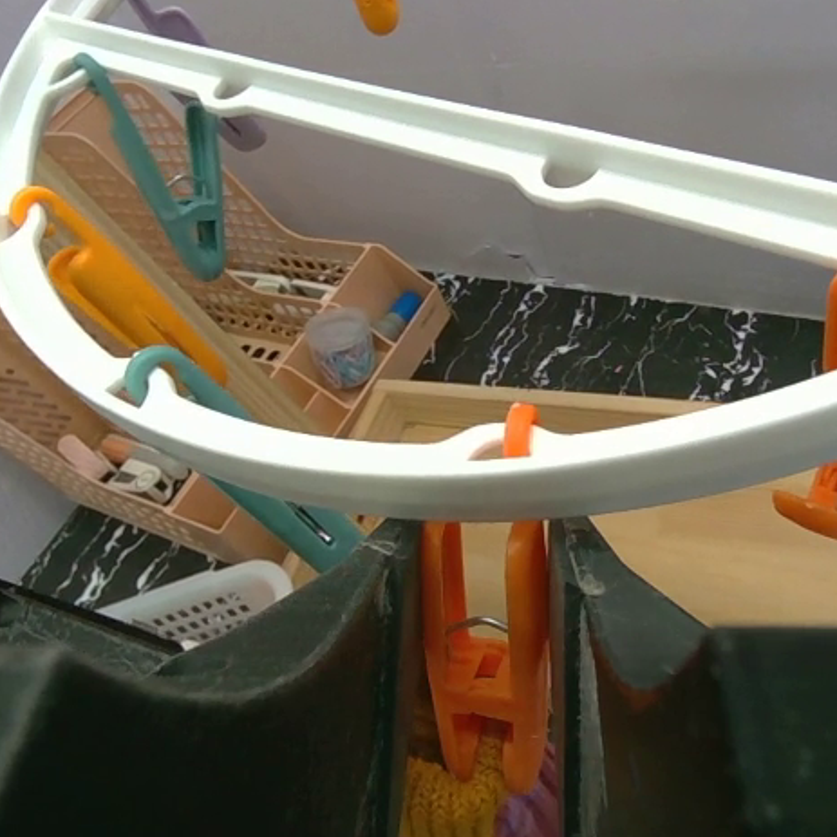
Question: If the gripper were to line up with the orange plastic clip at (96, 279), would it shift left or right?
Answer: left

Question: In the direction the gripper is pointing, how far off is the orange plastic clip at (96, 279), in centimeters? Just the number.
Answer: 7.1

